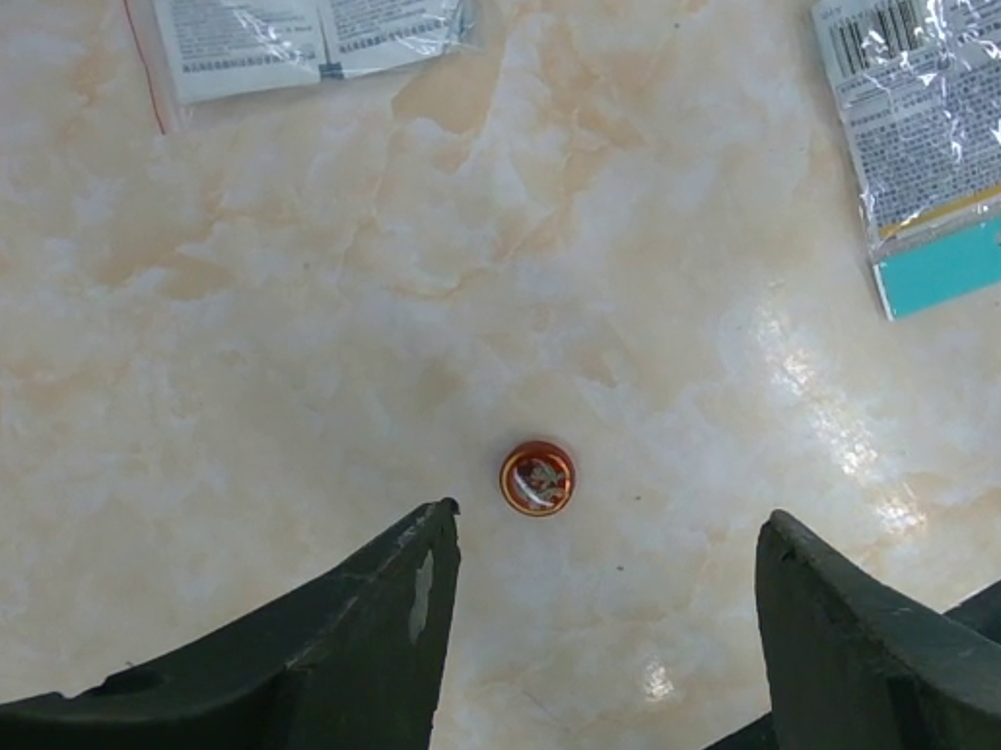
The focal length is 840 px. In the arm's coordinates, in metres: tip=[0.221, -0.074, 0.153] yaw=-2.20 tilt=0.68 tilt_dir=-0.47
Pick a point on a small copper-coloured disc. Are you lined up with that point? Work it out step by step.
Small copper-coloured disc: pixel (535, 473)
Spot straight below the gripper: (650, 397)
Gap right in the picture ≈ -0.039 m
Gap up in the picture ≈ -0.027 m
Picture right, in the arm's axes = (cos(yaw), sin(yaw)) = (cos(-2.20), sin(-2.20)) = (-0.589, -0.808)
Picture up, in the arm's axes = (-sin(yaw), cos(yaw)) = (0.808, -0.589)
Move = gap right · picture right + gap up · picture up = -0.039 · (-0.589, -0.808) + (-0.027) · (0.808, -0.589) = (0.001, 0.047) m
Target = tip + move = (0.221, -0.074) + (0.001, 0.047) = (0.222, -0.027) m
Length of the move = √(0.001² + 0.047²) = 0.047 m
Lined up (within 0.02 m)? 0.047 ≥ 0.02, so no
